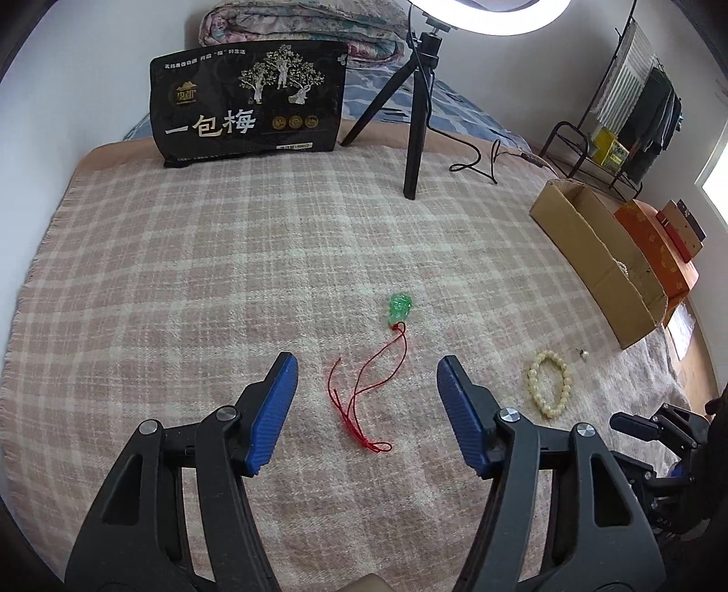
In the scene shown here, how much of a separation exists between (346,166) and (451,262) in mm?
173

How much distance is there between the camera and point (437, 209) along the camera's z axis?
304 mm

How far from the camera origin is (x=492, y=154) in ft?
1.495

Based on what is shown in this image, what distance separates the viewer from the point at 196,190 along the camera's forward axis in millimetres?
248

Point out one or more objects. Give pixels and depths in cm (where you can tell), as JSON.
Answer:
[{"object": "tripod", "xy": [417, 114], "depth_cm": 26.9}, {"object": "black snack bag", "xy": [247, 100], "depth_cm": 24.7}, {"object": "orange box", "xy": [655, 246]}, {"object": "green pendant", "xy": [400, 308], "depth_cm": 21.6}, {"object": "plaid blanket", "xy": [181, 273], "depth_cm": 19.0}, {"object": "cardboard box", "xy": [592, 255], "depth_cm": 27.2}]

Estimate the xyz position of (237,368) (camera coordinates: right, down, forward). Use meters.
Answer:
(-0.082, 0.053, 0.162)

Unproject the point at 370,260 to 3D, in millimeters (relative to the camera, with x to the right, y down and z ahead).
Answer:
(5, -23, 239)

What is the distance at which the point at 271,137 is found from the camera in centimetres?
28.8

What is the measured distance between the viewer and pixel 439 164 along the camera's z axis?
1.226ft

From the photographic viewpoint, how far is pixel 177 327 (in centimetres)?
16.6

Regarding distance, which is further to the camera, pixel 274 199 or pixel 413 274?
pixel 274 199

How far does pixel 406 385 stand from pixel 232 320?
0.128m

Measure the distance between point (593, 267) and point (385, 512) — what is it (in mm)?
358

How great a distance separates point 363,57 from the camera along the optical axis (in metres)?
0.754

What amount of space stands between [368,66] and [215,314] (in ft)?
3.384

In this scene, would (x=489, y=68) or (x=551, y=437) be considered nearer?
(x=551, y=437)

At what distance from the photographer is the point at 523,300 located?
0.817ft

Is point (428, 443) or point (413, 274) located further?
point (413, 274)
